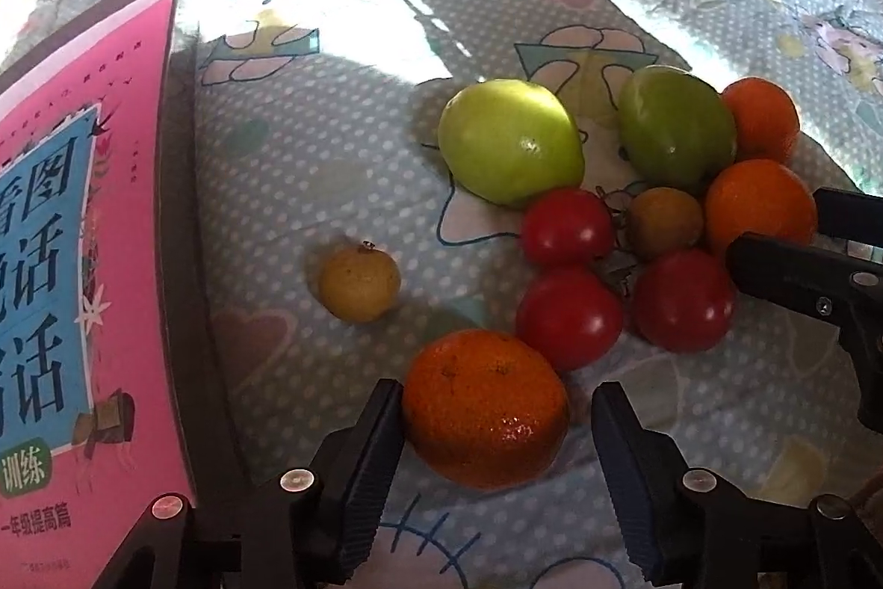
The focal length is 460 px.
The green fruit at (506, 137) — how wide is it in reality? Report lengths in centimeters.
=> 4.1
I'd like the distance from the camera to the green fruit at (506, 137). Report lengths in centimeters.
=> 13.2
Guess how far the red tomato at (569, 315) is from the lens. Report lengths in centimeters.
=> 11.9
